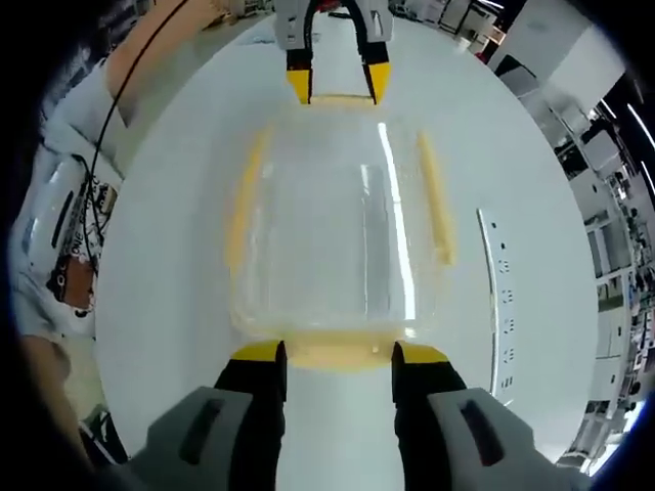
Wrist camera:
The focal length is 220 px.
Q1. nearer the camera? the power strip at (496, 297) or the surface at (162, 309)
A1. the surface at (162, 309)

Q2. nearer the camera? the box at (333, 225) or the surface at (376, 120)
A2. the box at (333, 225)

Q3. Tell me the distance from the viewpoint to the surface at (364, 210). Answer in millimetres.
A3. about 238 mm

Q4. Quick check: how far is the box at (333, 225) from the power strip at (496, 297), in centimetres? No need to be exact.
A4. about 23 cm

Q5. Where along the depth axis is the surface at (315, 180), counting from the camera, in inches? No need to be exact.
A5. about 10 in

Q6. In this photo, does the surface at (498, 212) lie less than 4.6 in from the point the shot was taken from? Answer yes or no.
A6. no

